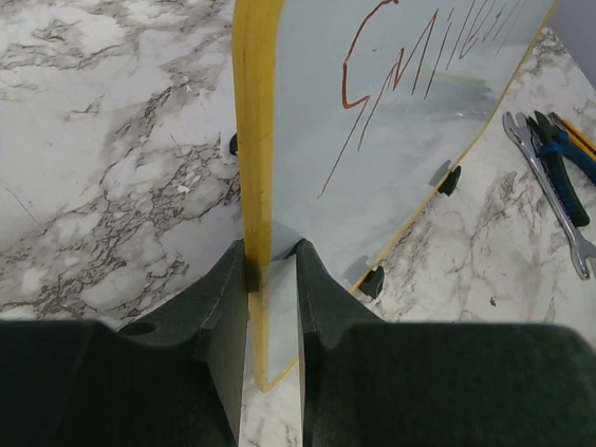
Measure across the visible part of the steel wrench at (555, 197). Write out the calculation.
Actual size ≈ 19.0 cm
Endpoints: (516, 121), (587, 260)
Apparent size = √((587 − 516)² + (260 − 121)²) = 156 px
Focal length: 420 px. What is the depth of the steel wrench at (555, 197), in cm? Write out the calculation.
Depth = focal length × actual size ÷ apparent size = 420 × 19.0 ÷ 156 = 51.2 cm
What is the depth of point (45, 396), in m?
0.031
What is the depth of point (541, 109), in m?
0.559
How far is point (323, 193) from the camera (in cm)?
13.6
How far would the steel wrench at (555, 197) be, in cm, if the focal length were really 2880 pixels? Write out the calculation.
Depth = focal length × actual size ÷ apparent size = 2880 × 19.0 ÷ 156 = 350.8 cm
